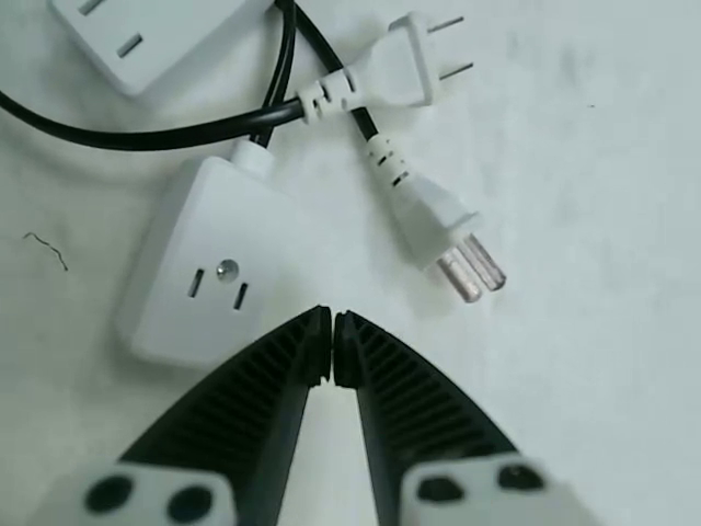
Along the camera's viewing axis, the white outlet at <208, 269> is 113 millimeters out.
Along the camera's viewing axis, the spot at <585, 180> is 150 millimeters out.
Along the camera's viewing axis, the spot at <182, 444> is 82 millimeters out.
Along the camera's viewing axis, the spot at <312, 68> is 139 millimeters out.
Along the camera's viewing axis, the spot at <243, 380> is 99 millimeters out.
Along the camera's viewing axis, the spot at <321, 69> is 140 millimeters out.
